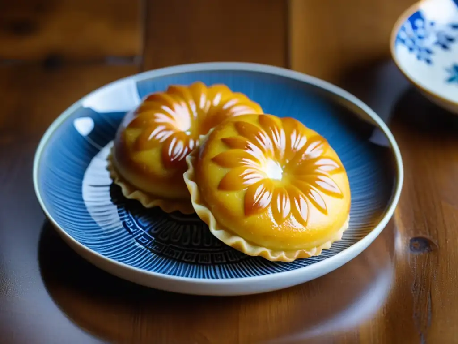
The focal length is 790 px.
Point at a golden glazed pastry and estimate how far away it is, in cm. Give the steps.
Location: (269, 187)
Endpoints: (193, 151), (347, 224)
Size in pixels = √((347 - 193)² + (224 - 151)²) = 170 px
Actual size ≈ 7.6 cm
Distance from the camera = focal length × actual size / size in pixels = 790 × 7.6 / 170 = 35.3 cm
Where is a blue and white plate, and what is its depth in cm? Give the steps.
Location: (187, 236)
Endpoints: (39, 200), (401, 165)
Size in pixels = √((401 - 39)² + (200 - 165)²) = 364 px
Actual size ≈ 17.7 cm
Distance from the camera = focal length × actual size / size in pixels = 790 × 17.7 / 364 = 38.4 cm
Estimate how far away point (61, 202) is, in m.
0.377
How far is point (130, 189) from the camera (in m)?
0.386
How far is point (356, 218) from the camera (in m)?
0.373
